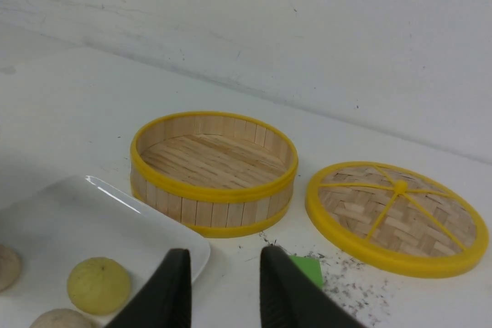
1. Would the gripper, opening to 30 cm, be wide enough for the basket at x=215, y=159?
Yep
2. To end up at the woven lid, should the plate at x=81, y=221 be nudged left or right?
right
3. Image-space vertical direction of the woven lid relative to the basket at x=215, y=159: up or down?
down
